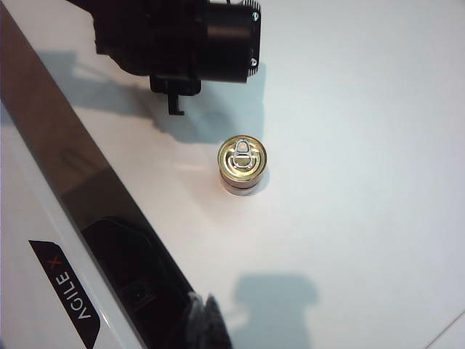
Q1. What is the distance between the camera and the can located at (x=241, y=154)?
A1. About 36.0 cm from the camera.

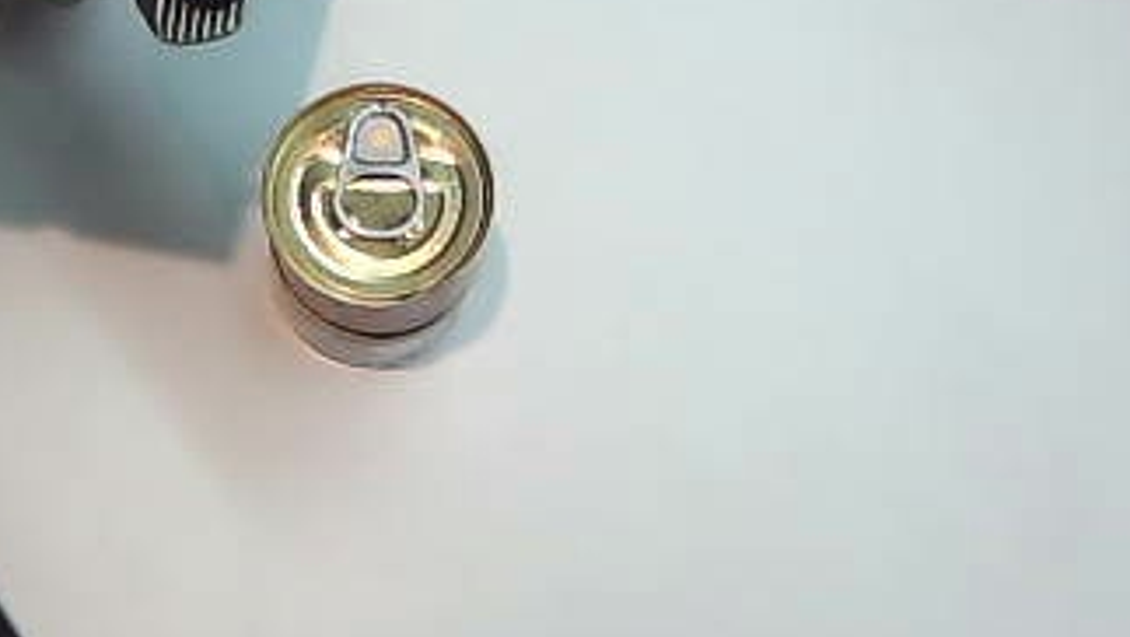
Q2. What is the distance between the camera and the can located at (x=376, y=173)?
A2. About 36.7 cm from the camera.

